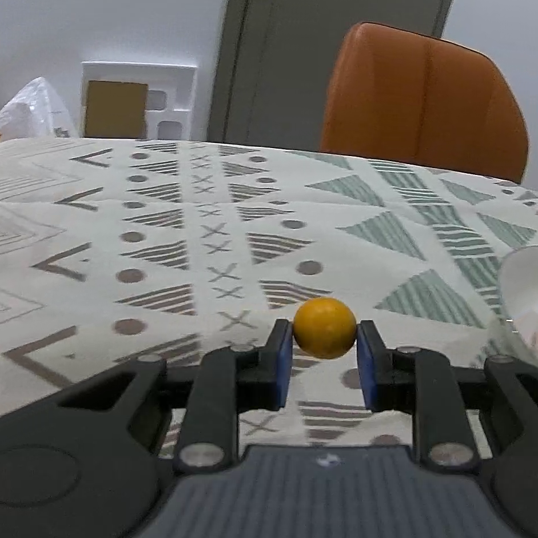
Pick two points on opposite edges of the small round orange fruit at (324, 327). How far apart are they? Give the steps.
Real size ~ 2.2 cm
Edges: (324, 297), (324, 358)
Size in pixels = 358 - 297 = 61 px
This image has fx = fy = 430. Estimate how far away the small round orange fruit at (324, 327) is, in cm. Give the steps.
Distance = focal length * real size / size in pixels = 430 * 2.2 / 61 = 15.5 cm
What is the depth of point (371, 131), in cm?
70.4
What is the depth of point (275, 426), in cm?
19.6
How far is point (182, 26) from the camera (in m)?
1.384
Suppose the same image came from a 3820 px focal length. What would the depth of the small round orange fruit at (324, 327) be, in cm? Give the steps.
Distance = focal length * real size / size in pixels = 3820 * 2.2 / 61 = 137.8 cm
